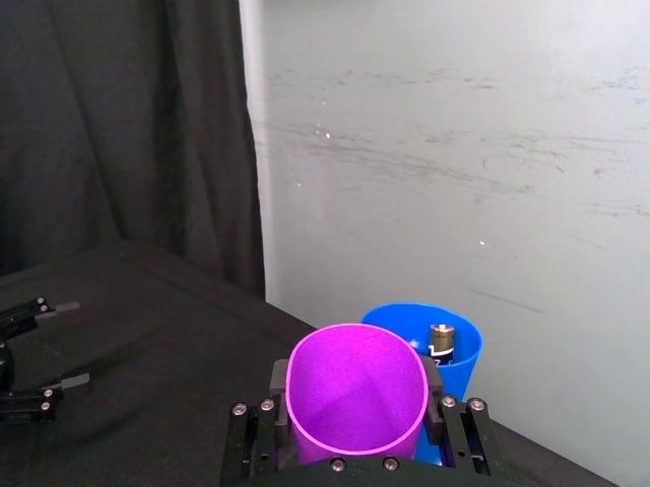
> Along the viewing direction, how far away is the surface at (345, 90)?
Approx. 718 millimeters
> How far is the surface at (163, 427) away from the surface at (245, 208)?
Approx. 586 millimeters
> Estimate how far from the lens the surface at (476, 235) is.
Approx. 647 millimeters
